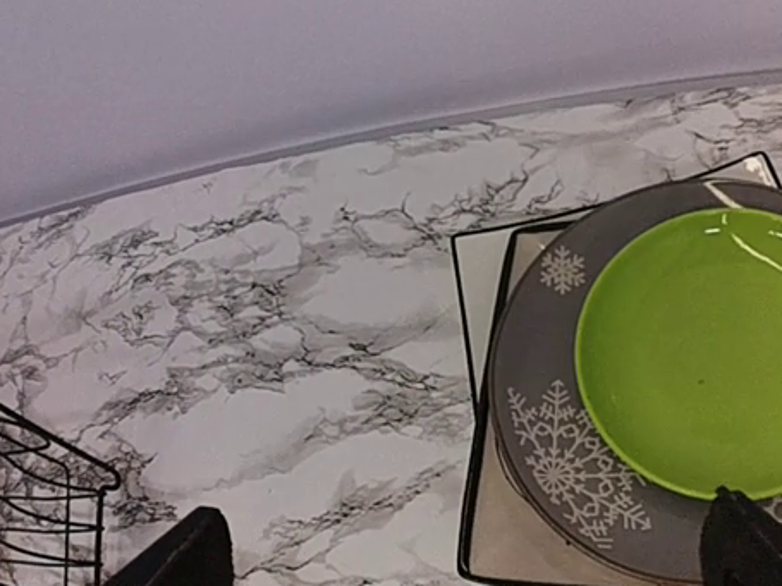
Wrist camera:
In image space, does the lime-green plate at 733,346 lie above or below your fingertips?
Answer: Above
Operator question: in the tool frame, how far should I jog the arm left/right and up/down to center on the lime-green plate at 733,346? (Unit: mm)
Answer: 132 mm to the right, then 71 mm down
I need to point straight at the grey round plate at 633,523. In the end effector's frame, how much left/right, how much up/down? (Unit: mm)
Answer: 76 mm to the right, then 123 mm down
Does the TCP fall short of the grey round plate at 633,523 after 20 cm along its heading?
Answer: No
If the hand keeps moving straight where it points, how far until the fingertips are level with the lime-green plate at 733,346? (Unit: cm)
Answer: Approx. 15.1 cm
